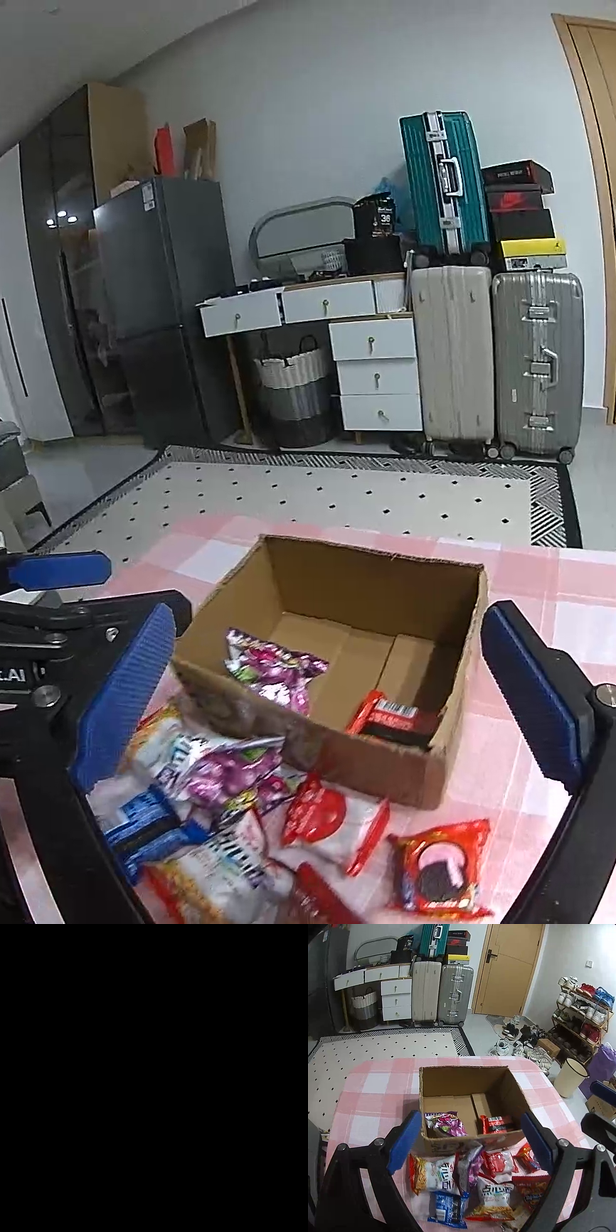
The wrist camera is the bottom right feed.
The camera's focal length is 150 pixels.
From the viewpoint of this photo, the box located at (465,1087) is 0.45 m away.
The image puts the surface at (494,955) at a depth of 1.91 m.
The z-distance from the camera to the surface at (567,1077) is 1.22 m.
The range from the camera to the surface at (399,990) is 1.59 m.
